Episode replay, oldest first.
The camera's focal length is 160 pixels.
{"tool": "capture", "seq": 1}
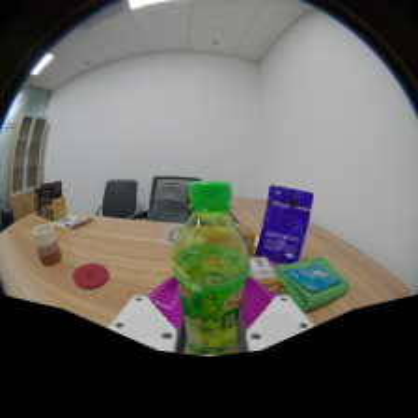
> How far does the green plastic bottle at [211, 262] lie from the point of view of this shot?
3.5 inches
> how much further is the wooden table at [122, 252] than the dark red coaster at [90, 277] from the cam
4.8 inches
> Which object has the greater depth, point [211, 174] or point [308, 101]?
Point [211, 174]
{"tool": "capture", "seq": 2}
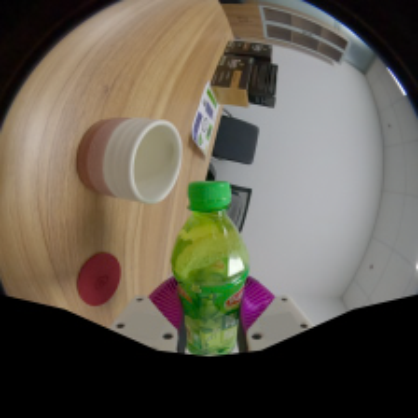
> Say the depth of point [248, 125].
47.3 inches
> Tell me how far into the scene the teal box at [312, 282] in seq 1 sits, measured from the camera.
9.4 inches
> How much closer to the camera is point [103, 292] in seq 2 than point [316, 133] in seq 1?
21.9 inches
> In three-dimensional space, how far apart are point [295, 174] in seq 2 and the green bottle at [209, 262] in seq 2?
61.5 inches
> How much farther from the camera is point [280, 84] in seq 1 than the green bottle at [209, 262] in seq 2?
37.0 inches
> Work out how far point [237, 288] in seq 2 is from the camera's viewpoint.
3.6 inches
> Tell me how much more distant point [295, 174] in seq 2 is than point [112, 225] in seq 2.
46.8 inches
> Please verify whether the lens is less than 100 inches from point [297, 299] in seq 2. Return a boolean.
True
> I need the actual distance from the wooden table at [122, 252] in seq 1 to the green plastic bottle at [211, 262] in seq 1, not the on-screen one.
14.1 inches
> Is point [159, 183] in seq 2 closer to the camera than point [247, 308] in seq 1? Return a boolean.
False
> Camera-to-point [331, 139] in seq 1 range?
24.0 inches
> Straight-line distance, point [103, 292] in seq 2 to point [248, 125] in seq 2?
54.7 inches
